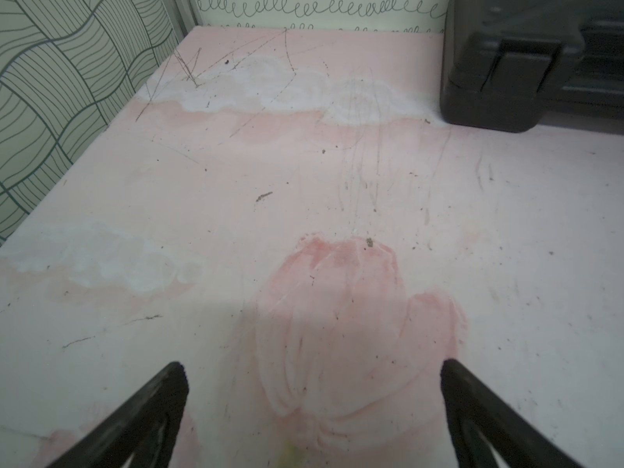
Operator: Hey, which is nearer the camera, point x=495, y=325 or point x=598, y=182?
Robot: point x=495, y=325
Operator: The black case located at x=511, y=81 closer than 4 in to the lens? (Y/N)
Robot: N.
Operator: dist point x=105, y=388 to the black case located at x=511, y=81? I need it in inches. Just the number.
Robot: 12.0
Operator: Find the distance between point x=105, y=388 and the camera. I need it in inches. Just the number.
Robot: 5.5
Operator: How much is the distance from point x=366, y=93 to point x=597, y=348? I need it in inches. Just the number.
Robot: 9.3
